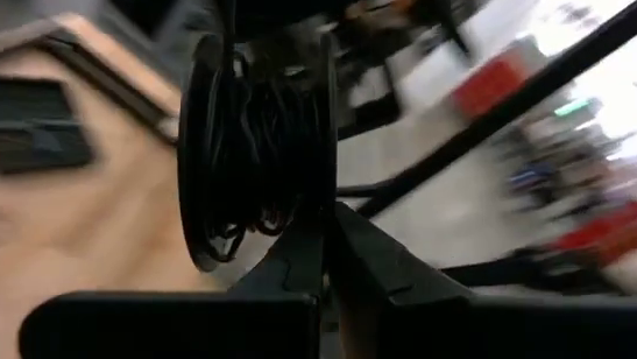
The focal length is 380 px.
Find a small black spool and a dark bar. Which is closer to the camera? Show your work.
Small black spool: pixel (257, 125), depth ~ 10.8 cm
Dark bar: pixel (634, 20), depth ~ 53.9 cm
Compare the depths: 10.8 < 53.9
Answer: small black spool
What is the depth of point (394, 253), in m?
0.072
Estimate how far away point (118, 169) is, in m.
0.684
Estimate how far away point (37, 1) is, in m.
2.023
